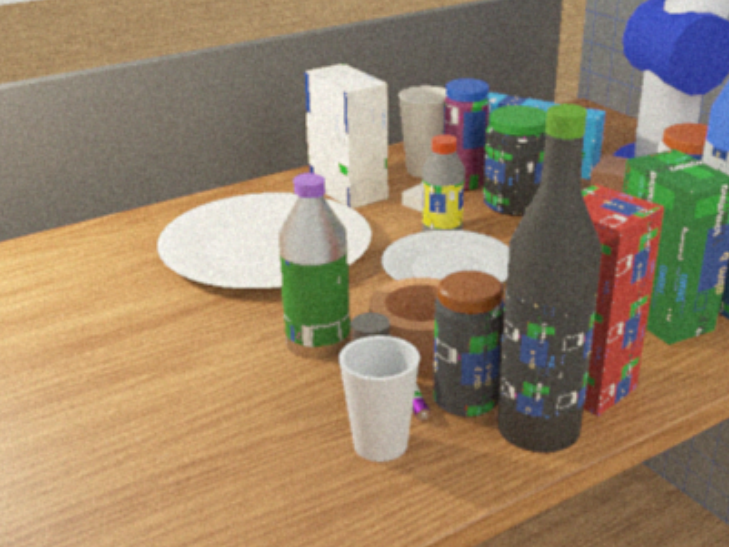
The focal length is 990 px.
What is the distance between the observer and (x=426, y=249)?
1.205 metres

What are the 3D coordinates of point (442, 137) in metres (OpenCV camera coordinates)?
(0.095, -0.165, 1.214)

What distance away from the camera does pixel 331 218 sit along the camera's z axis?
37.80 inches

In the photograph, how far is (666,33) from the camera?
125.4 cm

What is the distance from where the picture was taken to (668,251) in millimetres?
986

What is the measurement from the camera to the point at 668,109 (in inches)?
51.44

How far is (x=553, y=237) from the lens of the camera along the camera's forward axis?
77.8 centimetres

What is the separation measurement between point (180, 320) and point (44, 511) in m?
0.310

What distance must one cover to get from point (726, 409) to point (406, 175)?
24.66 inches

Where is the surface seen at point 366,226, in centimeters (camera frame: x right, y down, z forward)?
(0.2, -5.9, 123.9)

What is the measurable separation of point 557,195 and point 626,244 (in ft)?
0.327

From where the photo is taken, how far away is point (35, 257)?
122.4cm

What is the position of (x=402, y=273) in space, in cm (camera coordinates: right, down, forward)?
(4.4, 0.0, 114.4)

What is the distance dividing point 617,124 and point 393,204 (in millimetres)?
470

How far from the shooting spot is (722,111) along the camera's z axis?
42.44 inches

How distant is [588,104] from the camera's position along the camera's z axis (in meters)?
1.683
